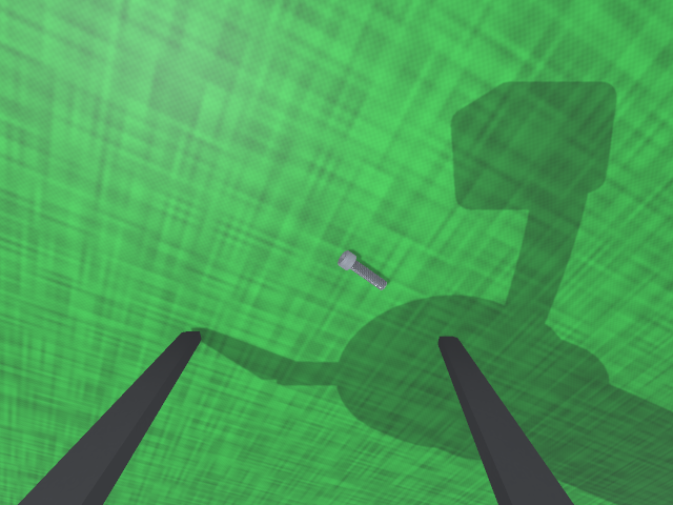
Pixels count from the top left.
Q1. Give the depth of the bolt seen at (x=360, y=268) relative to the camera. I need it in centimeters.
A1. 10.2 centimeters

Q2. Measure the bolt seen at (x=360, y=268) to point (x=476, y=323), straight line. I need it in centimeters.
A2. 5.6 centimeters

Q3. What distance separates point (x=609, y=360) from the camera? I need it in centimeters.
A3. 12.8 centimeters

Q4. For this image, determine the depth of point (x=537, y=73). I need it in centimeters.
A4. 8.1 centimeters

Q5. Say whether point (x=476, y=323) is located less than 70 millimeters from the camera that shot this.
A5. No

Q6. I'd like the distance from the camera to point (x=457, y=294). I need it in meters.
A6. 0.112 meters

